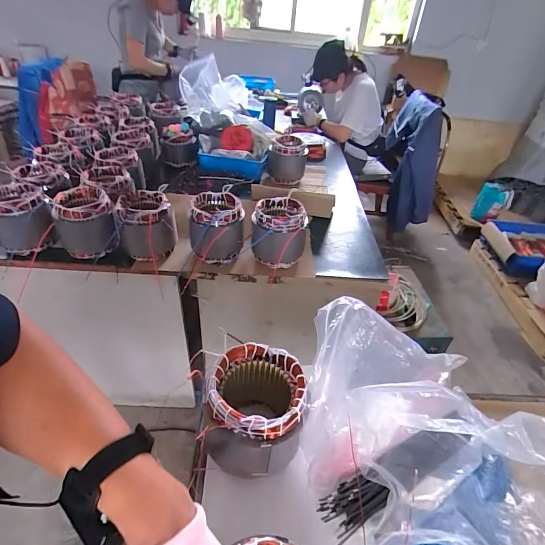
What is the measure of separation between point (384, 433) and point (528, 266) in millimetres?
2346

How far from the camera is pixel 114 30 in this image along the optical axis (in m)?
2.24

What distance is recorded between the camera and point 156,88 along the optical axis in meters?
2.17

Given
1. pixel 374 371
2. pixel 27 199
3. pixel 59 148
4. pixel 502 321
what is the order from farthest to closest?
pixel 502 321
pixel 59 148
pixel 27 199
pixel 374 371

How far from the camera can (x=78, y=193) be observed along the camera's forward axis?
1068mm

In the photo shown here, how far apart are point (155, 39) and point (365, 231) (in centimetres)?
184.2

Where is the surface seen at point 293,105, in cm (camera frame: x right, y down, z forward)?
(16.0, -126.5, 268.5)

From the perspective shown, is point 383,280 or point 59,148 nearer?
point 383,280

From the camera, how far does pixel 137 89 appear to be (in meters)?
2.23

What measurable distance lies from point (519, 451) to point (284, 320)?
34.18 inches

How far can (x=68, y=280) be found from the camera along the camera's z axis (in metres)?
1.07

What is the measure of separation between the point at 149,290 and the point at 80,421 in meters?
0.78

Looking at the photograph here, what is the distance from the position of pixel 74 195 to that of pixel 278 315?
0.75 metres

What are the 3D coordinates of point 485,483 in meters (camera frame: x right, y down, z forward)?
(0.335, 0.331, 0.557)

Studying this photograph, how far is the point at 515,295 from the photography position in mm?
2293

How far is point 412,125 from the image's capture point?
240.6cm

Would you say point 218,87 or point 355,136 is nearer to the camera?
point 218,87

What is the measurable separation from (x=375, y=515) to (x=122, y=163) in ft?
4.14

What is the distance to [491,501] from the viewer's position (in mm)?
527

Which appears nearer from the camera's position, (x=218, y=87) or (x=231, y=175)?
(x=231, y=175)

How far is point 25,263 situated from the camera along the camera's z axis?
3.435 feet

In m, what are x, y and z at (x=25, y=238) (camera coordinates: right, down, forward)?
(-0.727, -0.099, 1.044)

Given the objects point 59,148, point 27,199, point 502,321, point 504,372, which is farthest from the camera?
point 502,321
